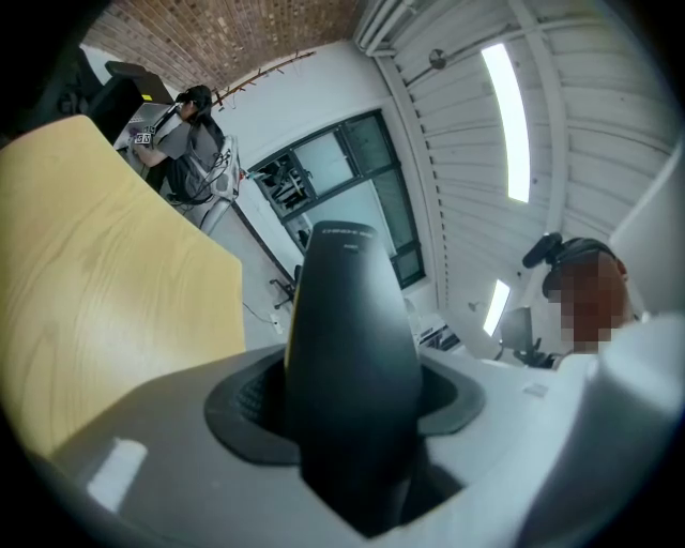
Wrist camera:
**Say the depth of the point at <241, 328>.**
34 centimetres.

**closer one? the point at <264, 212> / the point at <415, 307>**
The point at <264, 212>.

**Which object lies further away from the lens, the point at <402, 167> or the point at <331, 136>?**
The point at <402, 167>.

